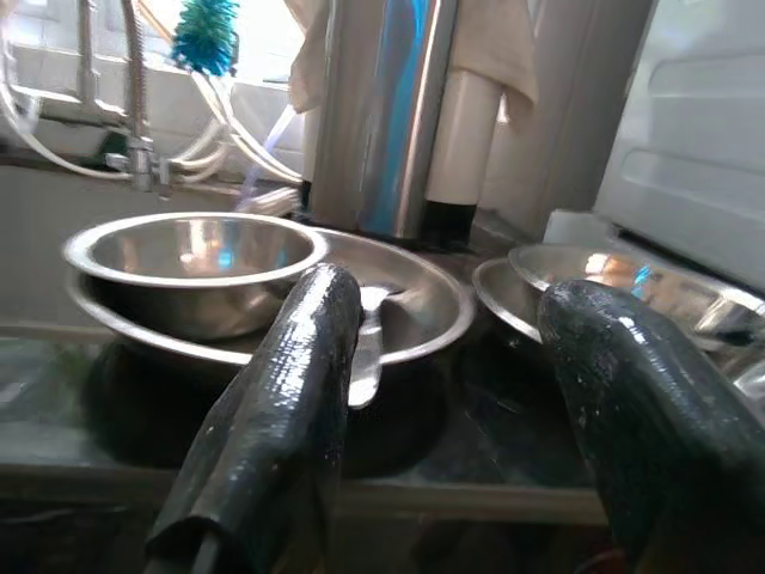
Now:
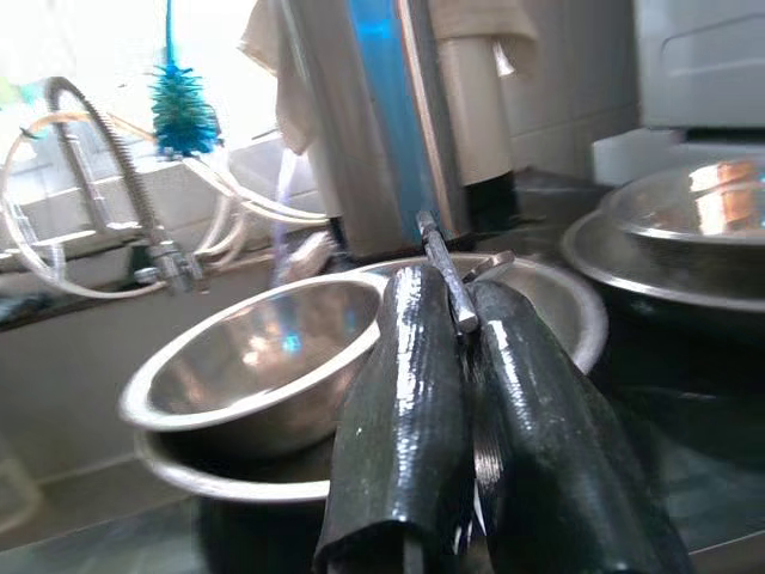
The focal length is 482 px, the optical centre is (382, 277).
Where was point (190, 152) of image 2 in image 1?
[201, 68]
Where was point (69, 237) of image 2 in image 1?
[51, 96]
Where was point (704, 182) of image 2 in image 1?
[596, 266]
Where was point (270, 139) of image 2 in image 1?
[280, 88]
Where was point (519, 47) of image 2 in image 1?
[518, 102]
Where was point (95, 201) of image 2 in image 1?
[90, 73]
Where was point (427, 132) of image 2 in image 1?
[412, 140]
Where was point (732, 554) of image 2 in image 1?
[472, 496]
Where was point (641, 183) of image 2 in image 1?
[552, 248]
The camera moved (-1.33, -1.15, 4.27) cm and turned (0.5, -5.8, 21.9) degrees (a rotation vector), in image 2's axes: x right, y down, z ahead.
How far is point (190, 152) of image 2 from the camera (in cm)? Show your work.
Match in image 1: (201, 68)
Lens distortion: small
Without the rotation = (201, 68) rotated by (-0.5, 5.8, -21.9) degrees = (194, 151)
Parallax in x = 194 - 190 = 4 px, too small to triangulate
Estimated depth ≈ 45.7 cm
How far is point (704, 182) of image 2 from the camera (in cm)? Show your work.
Match in image 1: (596, 266)
Lens distortion: small
Without the rotation = (596, 266) rotated by (-0.5, 5.8, -21.9) degrees = (636, 177)
Parallax in x = 636 - 704 = -68 px
Pixels from centre = 636 - 382 = 254 px
Depth = (focal length × move right - pixels from centre × move ahead) / parallax = (482 × (-1.33) - 254 × 4.27) / (-68) = (-641.06 - 1084.58) / (-68) = -1725.64 / (-68) = 25.4 cm
